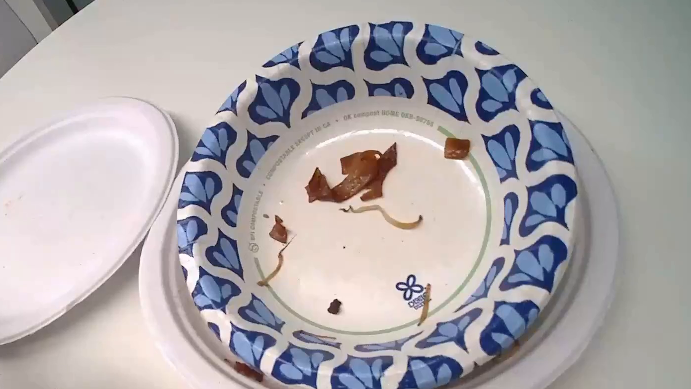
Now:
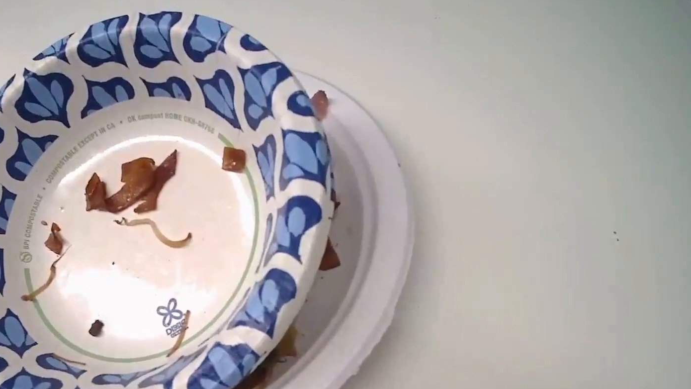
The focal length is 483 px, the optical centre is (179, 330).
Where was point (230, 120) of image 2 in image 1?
[456, 114]
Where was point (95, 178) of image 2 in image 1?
[317, 172]
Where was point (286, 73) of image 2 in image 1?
[522, 73]
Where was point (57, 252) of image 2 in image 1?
[283, 241]
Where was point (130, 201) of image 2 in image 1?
[355, 190]
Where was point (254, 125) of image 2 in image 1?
[488, 117]
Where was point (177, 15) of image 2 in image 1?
[408, 25]
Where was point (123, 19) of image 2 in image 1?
[353, 29]
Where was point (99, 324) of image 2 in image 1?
[337, 302]
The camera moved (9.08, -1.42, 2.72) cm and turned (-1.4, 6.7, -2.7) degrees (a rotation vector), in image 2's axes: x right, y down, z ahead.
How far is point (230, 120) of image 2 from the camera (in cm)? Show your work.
In image 1: (456, 114)
Lens distortion: too large to triangulate
Depth by eye ~ 20.4 cm
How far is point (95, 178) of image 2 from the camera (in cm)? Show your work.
In image 1: (317, 172)
Lens distortion: small
Without the rotation = (317, 172) rotated by (1.4, -6.7, 2.7) degrees = (266, 169)
Disparity in x = 266 - 95 = 171 px
Pixels from centre = 266 - 179 = 87 px
Depth = (focal length * move right - pixels from centre * move ahead) / disparity = (483 * 9.08 - 87 * 2.72) / 171 = (4385.64 - 236.64) / 171 = 4149 / 171 = 24.3 cm
